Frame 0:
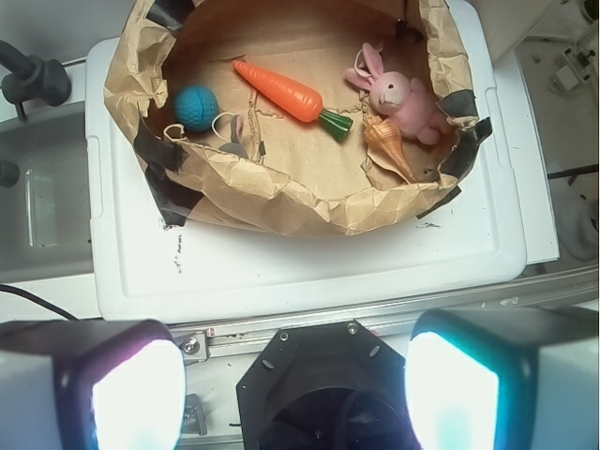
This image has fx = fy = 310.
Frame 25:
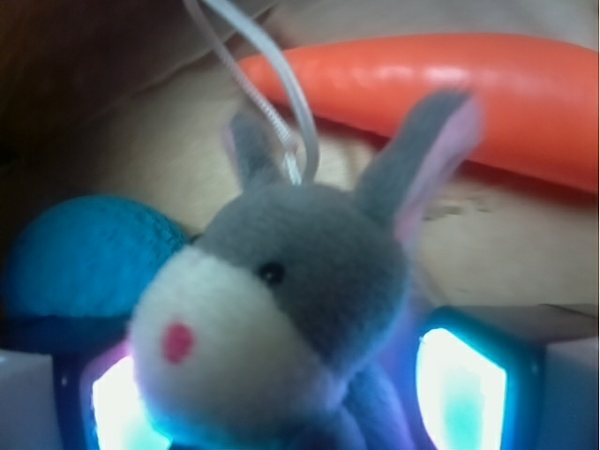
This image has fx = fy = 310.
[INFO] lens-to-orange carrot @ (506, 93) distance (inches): 2
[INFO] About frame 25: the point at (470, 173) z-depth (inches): 3
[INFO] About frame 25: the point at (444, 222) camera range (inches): 3
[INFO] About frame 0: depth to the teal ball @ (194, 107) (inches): 10
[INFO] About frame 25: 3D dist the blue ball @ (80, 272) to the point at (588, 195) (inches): 5
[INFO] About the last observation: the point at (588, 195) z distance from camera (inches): 3
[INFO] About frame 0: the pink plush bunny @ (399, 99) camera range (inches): 10
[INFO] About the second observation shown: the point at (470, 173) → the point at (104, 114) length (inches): 4
